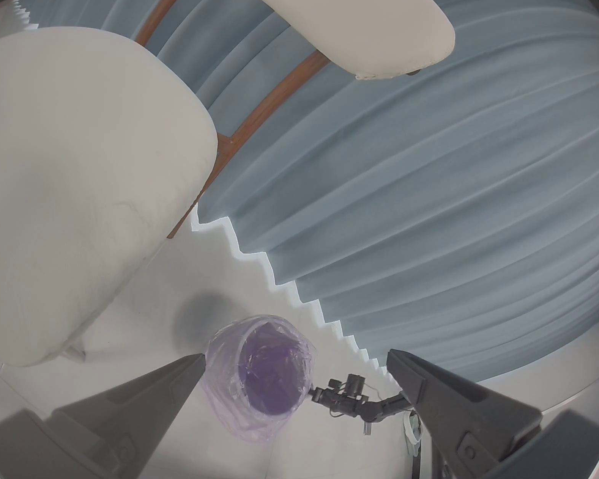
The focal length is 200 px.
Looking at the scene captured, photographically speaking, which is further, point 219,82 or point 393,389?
point 393,389

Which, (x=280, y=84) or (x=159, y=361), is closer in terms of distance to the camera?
(x=280, y=84)

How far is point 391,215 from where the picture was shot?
0.566 m

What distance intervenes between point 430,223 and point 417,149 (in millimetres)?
277

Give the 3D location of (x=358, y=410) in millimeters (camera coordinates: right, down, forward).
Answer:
(163, 453, 401)

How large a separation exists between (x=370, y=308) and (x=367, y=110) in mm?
769

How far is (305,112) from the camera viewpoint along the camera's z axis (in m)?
0.411

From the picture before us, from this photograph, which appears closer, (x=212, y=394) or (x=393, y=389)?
(x=212, y=394)

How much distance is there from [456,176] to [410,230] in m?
0.234

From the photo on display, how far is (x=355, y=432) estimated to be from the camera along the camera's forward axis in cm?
78.0

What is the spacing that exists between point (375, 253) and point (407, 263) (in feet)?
0.400

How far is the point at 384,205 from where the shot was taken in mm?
579

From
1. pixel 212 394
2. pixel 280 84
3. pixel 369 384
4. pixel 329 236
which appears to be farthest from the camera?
pixel 369 384

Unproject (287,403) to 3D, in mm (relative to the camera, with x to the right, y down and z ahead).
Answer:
(-24, 367, 353)

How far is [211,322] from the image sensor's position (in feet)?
1.765

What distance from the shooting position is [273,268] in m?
0.822

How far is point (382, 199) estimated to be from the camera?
584 millimetres

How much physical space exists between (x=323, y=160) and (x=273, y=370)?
0.599 meters

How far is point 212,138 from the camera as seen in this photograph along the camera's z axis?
0.790ft

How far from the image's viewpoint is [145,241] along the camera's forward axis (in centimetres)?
12.2

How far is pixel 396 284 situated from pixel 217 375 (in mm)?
747

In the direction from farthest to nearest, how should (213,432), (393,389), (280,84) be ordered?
(393,389), (213,432), (280,84)

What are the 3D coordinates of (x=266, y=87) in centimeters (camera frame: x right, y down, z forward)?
(-7.4, -36.5, 40.2)
